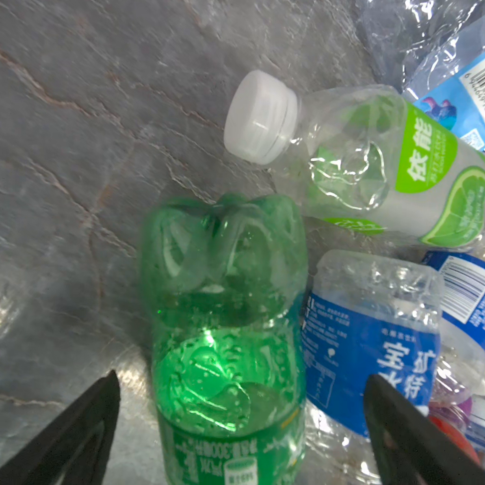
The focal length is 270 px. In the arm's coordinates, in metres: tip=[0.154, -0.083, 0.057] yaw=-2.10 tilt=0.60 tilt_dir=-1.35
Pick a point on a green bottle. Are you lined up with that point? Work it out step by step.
Green bottle: at (225, 254)
Spot straight below the gripper: (231, 395)
Gap right in the image: about -0.005 m
Gap up in the image: about 0.047 m
Image right, in the arm's axes = (cos(yaw), sin(yaw)) = (cos(-2.10), sin(-2.10)) = (-0.505, -0.863)
Image up, in the arm's axes = (-sin(yaw), cos(yaw)) = (0.863, -0.505)
Move = gap right * image right + gap up * image up = -0.005 * (-0.505, -0.863) + 0.047 * (0.863, -0.505) = (0.043, -0.019) m
Target = tip + move = (0.154, -0.083) + (0.043, -0.019) = (0.197, -0.102) m
Distance to move = sqrt(0.043^2 + (-0.019)^2) = 0.047 m
Lined up (within 0.02 m)? 0.047 >= 0.02, so no
